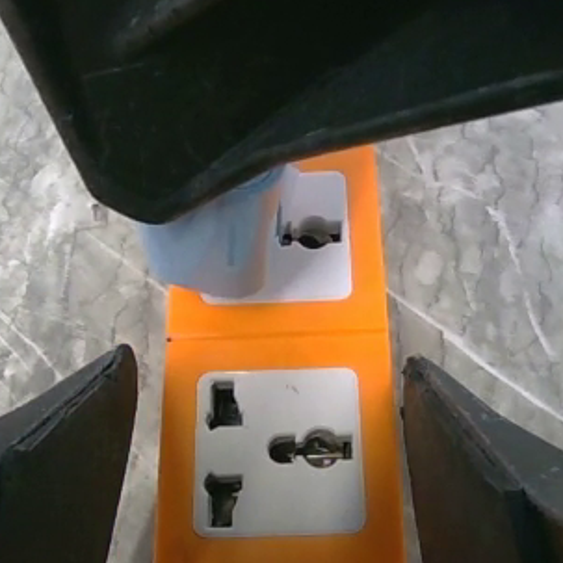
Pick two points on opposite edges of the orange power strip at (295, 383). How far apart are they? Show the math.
Actual span ≈ 4.7 cm
Edges: (166, 389), (391, 380)
Span in the image = √((391 - 166)² + (389 - 380)²) = 225 px
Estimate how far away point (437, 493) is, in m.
0.11
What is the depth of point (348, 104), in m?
0.08
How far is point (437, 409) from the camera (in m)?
0.12
